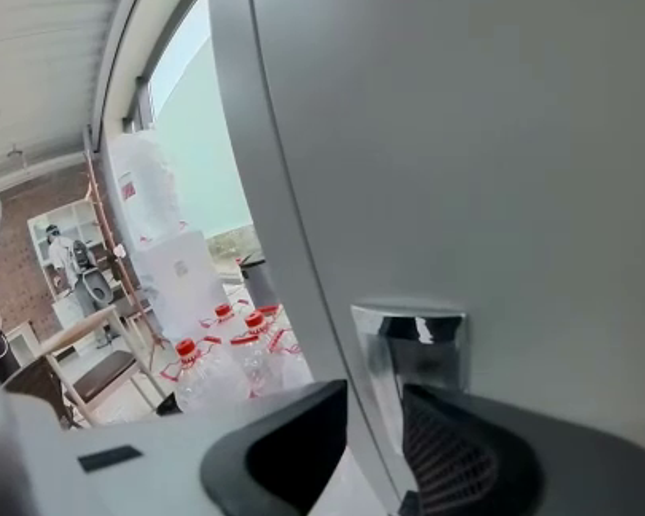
> Calculate the distance from the chrome handle at pixel [416, 338] to the spot at pixel [234, 218].
171.2 cm.
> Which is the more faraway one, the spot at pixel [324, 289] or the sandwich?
Not in view.
